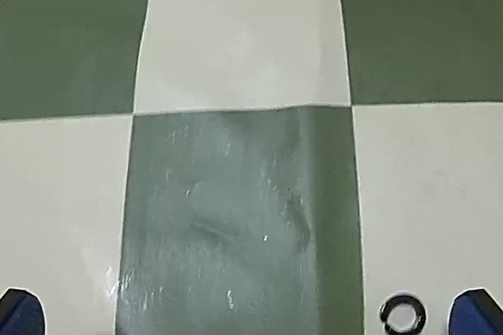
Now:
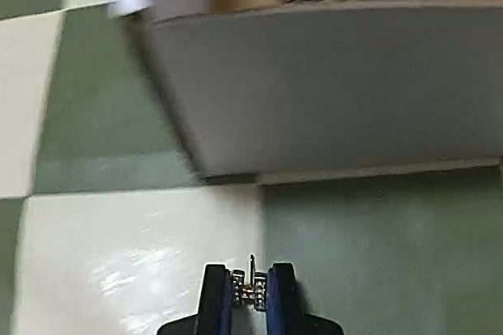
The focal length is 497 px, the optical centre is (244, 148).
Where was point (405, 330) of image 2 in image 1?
[441, 24]
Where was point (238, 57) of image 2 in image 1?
out of view
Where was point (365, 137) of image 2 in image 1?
out of view
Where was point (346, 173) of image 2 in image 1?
out of view
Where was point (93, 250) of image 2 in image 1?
out of view
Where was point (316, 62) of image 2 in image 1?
out of view
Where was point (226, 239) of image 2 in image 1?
out of view
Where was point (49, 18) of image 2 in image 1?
out of view
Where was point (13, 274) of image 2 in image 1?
out of view
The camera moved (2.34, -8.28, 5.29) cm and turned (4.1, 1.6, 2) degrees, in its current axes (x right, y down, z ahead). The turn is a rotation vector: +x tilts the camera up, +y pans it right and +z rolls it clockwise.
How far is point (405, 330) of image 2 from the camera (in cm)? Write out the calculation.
Match in image 1: (441, 24)
Lens distortion: too large to triangulate
Depth by eye ≈ 11.9 cm
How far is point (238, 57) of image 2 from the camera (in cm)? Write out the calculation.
Match in image 1: out of view, so can't triangulate
Depth by eye ≈ 9.2 cm
